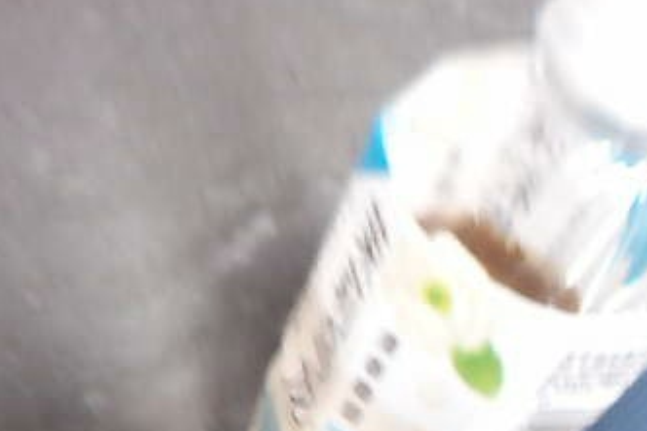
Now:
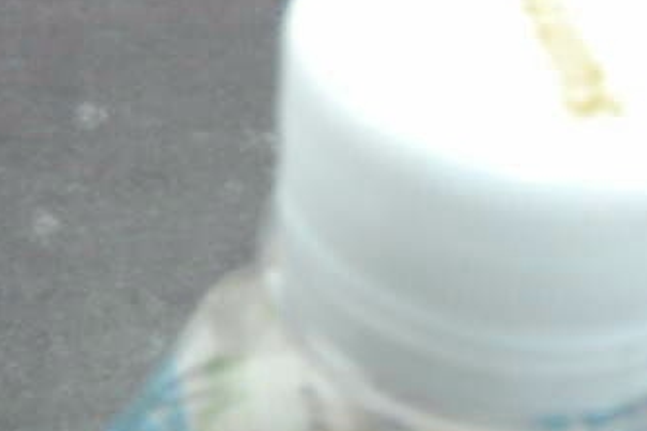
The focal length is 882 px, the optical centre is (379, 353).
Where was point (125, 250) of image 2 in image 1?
out of view
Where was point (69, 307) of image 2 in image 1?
out of view
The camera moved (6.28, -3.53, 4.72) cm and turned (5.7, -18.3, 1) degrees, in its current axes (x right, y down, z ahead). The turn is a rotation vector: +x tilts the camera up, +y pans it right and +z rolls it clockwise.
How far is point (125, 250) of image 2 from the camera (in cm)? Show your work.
Match in image 1: out of view, so can't triangulate
Depth ~ 34.3 cm
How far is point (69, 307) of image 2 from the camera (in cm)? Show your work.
Match in image 1: out of view, so can't triangulate
Depth ~ 32.4 cm
